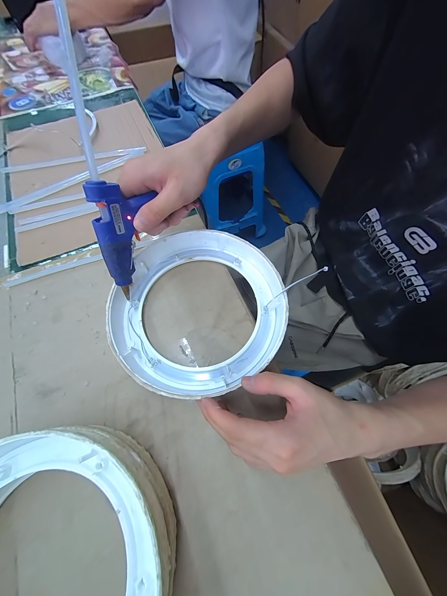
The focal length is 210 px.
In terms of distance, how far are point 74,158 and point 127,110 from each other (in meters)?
0.195

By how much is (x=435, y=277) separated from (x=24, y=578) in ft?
1.759

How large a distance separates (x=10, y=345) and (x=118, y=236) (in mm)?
206

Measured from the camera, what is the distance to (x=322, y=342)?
39.2 centimetres

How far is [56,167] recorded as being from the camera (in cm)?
40.3

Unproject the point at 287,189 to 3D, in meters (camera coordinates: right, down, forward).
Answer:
(0.444, -0.735, 1.448)

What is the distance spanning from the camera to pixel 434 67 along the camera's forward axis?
190 mm

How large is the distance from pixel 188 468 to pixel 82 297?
0.840ft

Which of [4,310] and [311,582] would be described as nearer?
[311,582]

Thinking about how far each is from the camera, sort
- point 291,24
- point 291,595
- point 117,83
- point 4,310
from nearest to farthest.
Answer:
point 291,595, point 4,310, point 117,83, point 291,24

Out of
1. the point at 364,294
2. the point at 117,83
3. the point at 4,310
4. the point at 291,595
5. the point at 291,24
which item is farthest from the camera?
the point at 291,24

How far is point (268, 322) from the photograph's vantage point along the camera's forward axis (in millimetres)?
271

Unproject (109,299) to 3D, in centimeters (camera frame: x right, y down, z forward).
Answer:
(-13.9, 0.3, 25.4)

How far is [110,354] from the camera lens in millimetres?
262

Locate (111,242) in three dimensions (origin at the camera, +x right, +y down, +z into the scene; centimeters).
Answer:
(-12.1, -5.9, 22.8)

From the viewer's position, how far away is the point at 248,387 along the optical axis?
0.201 meters

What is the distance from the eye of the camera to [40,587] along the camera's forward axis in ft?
0.580

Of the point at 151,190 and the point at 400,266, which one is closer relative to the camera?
the point at 151,190

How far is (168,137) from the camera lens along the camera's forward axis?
2.288 ft

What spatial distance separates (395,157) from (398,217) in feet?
0.227

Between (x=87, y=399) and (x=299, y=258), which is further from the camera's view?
(x=299, y=258)

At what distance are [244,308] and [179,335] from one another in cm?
9.5

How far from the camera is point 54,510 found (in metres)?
0.200
